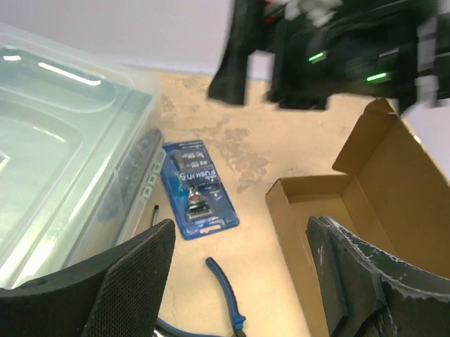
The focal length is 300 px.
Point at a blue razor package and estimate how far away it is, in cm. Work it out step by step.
Position in the image: (198, 196)
Edges: (168, 195), (219, 178)
Span in the image = sqrt((219 - 168)^2 + (195 - 178)^2) = 54 px
True span: about 9.9 cm
Depth = focal length * true span / span in the image = 300 * 9.9 / 54 = 55.0 cm
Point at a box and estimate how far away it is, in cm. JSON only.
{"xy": [392, 200], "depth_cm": 52.7}
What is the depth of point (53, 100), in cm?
28.4
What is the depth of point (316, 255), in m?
0.138
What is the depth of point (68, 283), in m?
0.070
